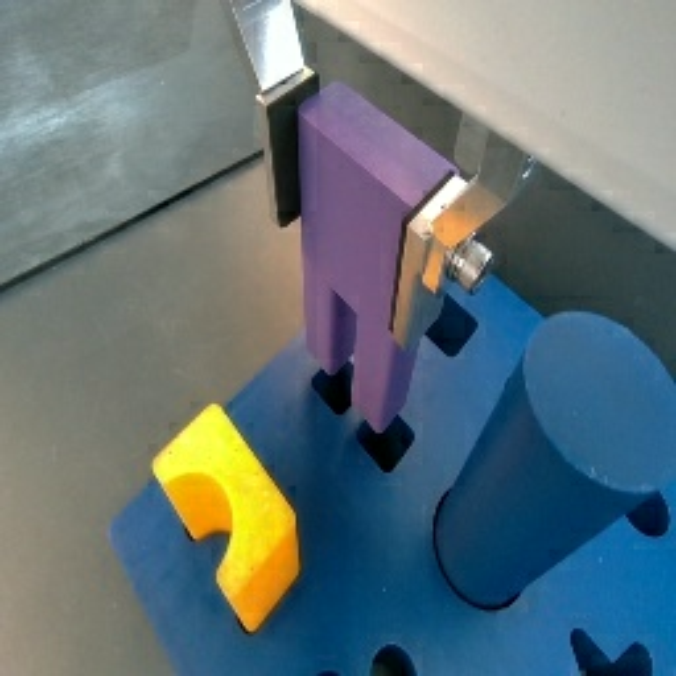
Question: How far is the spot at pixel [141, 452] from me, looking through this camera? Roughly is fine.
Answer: 25 cm

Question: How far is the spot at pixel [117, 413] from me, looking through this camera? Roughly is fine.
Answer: 27 cm

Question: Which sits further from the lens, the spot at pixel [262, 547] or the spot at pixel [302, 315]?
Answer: The spot at pixel [302, 315]

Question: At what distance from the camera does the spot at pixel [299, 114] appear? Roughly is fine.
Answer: 13 cm

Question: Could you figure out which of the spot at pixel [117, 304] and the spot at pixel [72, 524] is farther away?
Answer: The spot at pixel [117, 304]

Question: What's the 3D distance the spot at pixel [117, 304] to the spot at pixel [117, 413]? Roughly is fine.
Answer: 7 cm

